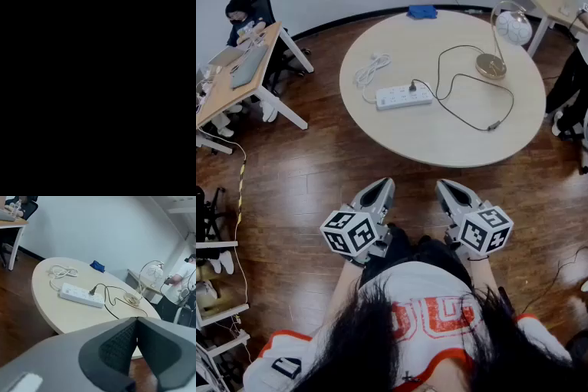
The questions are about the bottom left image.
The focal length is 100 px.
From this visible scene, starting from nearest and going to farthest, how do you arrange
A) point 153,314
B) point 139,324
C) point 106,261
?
point 139,324 < point 153,314 < point 106,261

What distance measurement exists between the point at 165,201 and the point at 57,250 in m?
2.677

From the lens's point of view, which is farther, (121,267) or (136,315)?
(121,267)

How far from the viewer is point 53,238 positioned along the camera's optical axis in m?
1.747

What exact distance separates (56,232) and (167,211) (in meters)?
2.536

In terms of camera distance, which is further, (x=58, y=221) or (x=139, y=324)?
(x=58, y=221)

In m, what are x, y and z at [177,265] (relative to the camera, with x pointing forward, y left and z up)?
(2.340, -2.391, 0.817)

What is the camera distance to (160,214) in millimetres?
1629

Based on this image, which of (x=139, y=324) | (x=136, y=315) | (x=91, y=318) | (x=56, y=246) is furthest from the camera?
(x=56, y=246)

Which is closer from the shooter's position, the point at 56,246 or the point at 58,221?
the point at 58,221

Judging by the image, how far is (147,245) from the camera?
208.5 centimetres

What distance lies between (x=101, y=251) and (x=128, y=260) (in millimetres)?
704

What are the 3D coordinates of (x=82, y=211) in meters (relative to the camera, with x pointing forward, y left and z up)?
(1.551, 0.407, 1.452)

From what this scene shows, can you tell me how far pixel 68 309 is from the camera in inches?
16.50

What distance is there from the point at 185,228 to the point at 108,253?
2.579 meters

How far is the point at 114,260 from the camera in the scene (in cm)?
219.0

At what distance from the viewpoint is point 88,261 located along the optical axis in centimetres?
211.4

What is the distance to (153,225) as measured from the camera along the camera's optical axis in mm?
1802

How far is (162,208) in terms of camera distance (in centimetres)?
143.0

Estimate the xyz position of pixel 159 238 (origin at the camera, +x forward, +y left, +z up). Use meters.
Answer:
(2.020, -1.532, 1.450)

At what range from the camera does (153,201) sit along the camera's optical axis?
136.9cm

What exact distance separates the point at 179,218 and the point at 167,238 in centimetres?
70.0

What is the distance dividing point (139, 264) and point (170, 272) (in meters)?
1.158
